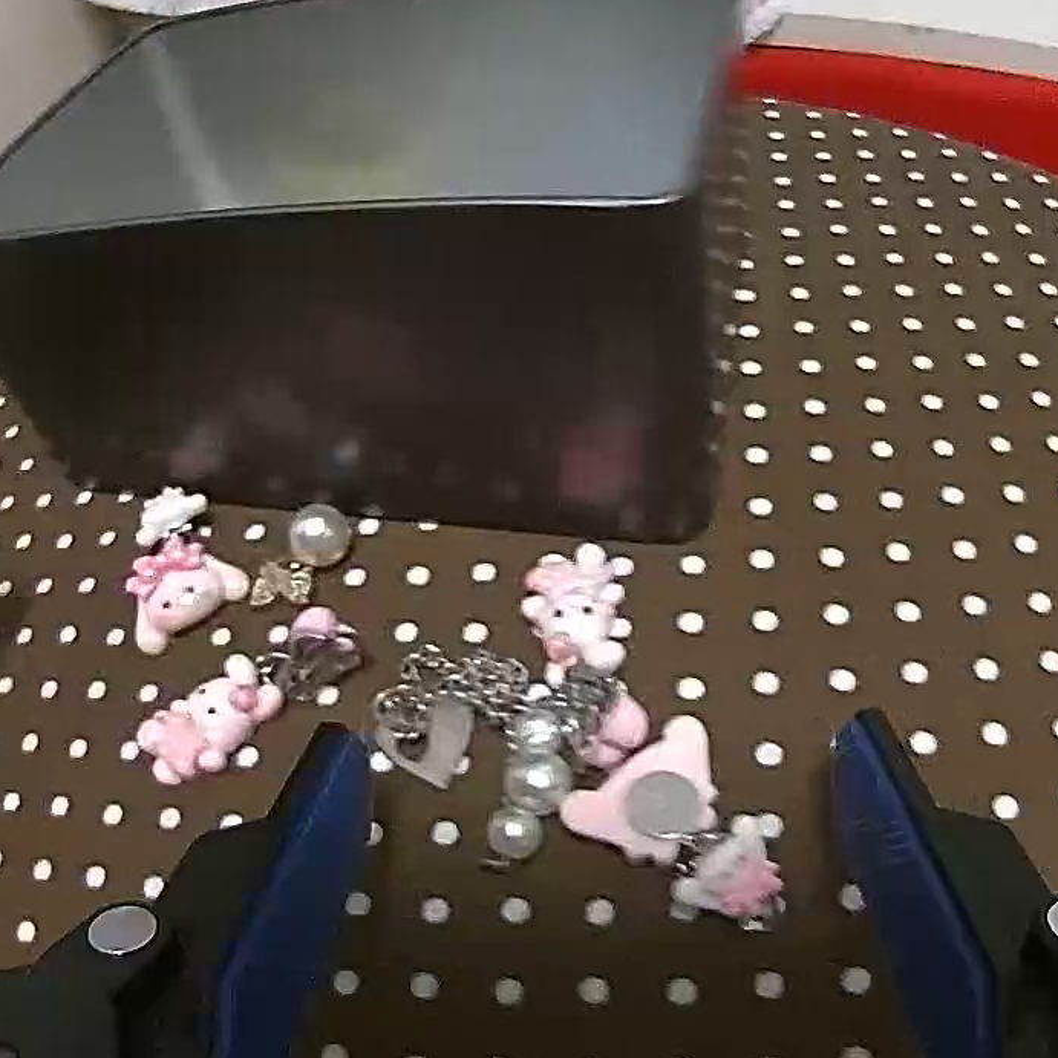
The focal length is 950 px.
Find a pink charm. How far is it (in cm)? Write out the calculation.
Location: (571, 596)
Edges: (522, 611), (621, 616)
Span in pixels = √((621 − 522)² + (616 − 611)²) = 99 px
True span ≈ 1.6 cm
Distance = focal length × true span ÷ span in pixels = 950 × 1.6 ÷ 99 = 15.4 cm
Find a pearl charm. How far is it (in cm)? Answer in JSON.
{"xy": [316, 535], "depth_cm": 16.3}
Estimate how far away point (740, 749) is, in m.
0.139
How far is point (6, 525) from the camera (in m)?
0.186
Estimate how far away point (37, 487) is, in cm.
19.3
